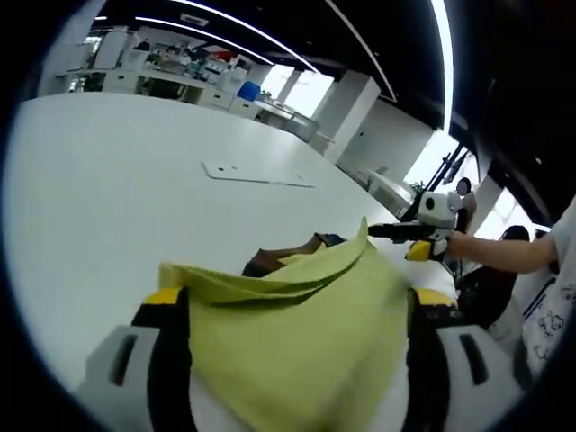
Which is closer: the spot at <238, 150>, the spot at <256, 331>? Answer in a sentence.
The closer one is the spot at <256, 331>.
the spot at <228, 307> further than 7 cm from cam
yes
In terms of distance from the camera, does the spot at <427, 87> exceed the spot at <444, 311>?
yes
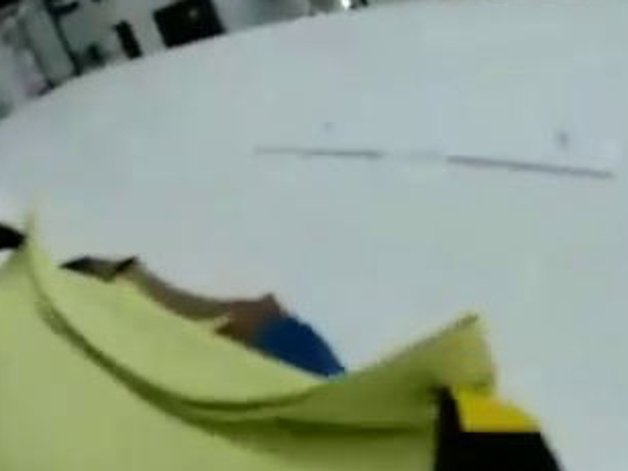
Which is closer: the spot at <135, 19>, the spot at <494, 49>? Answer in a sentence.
The closer one is the spot at <494, 49>.
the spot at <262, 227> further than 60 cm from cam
no
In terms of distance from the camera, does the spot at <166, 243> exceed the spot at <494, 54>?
no
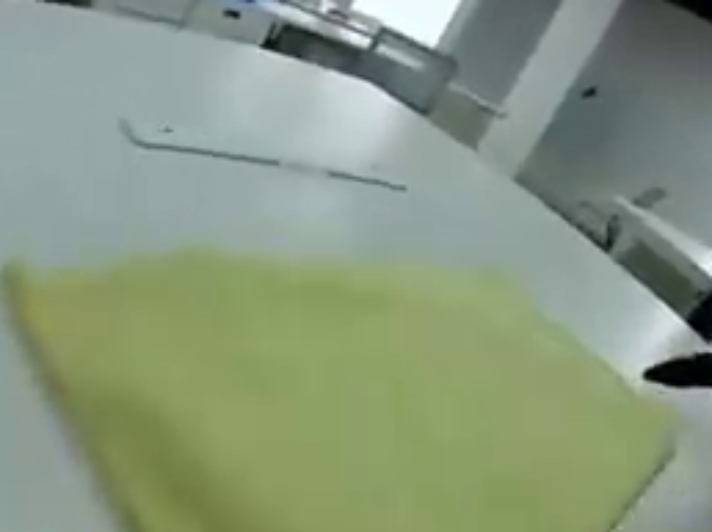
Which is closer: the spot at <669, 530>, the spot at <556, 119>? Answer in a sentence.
The closer one is the spot at <669, 530>.
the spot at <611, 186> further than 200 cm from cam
yes
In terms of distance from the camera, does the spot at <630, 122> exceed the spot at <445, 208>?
yes
